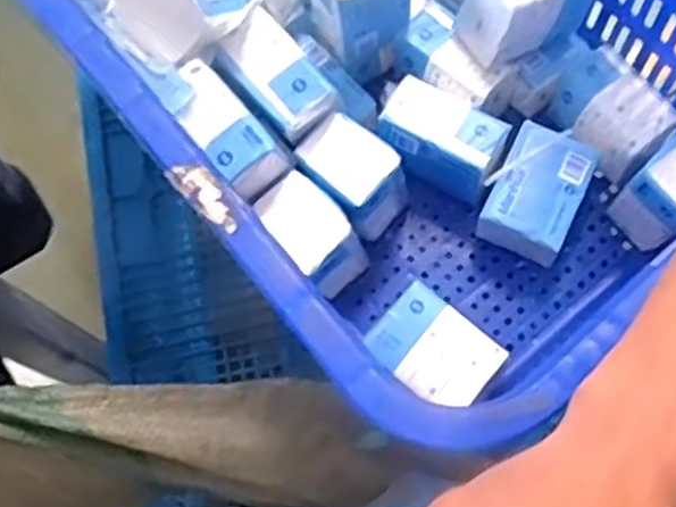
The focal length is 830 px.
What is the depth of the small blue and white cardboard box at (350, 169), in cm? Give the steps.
Opposite edges: (316, 126), (396, 218)
True span ≈ 12.2 cm
Span in pixels = √((396 − 316)² + (218 − 126)²) = 122 px
Depth = focal length × true span / span in pixels = 830 × 12.2 / 122 = 83.0 cm
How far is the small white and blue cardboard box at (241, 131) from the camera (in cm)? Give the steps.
Opposite edges: (179, 70), (276, 183)
True span ≈ 13.5 cm
Span in pixels = √((276 − 179)² + (183 − 70)²) = 149 px
Depth = focal length × true span / span in pixels = 830 × 13.5 / 149 = 75.2 cm
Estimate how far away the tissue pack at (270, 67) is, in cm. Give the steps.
Opposite edges: (232, 32), (318, 124)
True span ≈ 12.0 cm
Span in pixels = √((318 − 232)² + (124 − 32)²) = 126 px
Depth = focal length × true span / span in pixels = 830 × 12.0 / 126 = 79.0 cm
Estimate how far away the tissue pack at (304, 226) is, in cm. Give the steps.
Opposite edges: (274, 184), (353, 281)
True span ≈ 12.2 cm
Span in pixels = √((353 − 274)² + (281 − 184)²) = 125 px
Depth = focal length × true span / span in pixels = 830 × 12.2 / 125 = 81.0 cm
